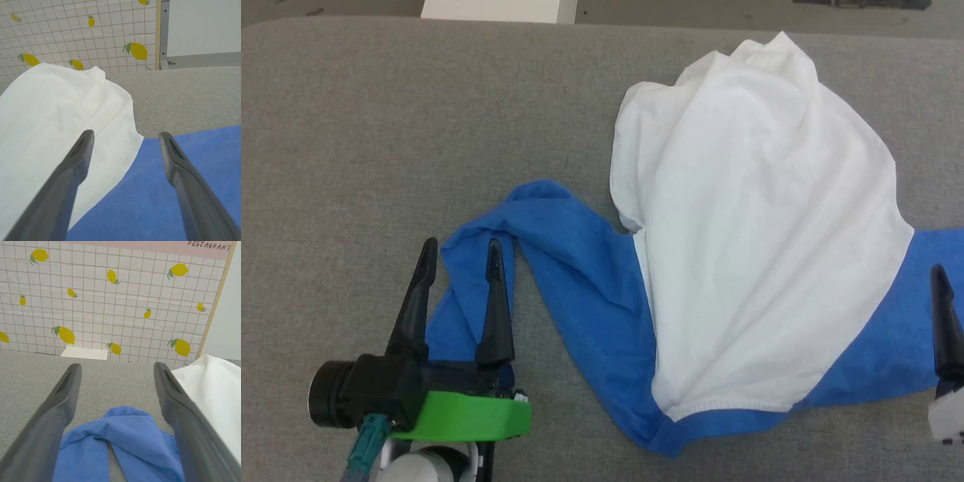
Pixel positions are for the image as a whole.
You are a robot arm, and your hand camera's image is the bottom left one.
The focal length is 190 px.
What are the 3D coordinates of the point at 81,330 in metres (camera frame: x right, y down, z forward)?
(-0.196, -0.157, 0.906)

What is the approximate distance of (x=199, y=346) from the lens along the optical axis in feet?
3.07

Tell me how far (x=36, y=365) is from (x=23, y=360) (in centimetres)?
4.6

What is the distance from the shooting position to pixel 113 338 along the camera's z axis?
0.92m

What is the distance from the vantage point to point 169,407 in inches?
3.34

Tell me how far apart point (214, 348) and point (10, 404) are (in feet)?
3.73

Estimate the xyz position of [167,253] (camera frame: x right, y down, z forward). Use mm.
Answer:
(191, -439, 743)

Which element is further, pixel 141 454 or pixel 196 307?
pixel 196 307

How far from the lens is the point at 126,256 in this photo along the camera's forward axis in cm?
74.9

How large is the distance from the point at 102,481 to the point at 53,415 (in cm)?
15.7

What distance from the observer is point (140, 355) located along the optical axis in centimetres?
96.9

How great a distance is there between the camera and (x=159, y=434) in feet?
0.75

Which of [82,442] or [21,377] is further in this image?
[21,377]

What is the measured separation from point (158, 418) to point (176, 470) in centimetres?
9.1

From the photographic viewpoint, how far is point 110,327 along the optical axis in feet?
2.95

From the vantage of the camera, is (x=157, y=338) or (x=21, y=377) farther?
(x=157, y=338)

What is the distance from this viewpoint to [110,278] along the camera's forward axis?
790 millimetres

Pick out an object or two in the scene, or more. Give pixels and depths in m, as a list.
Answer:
- lemon-print tiled wall [97,294]: 0.822 m
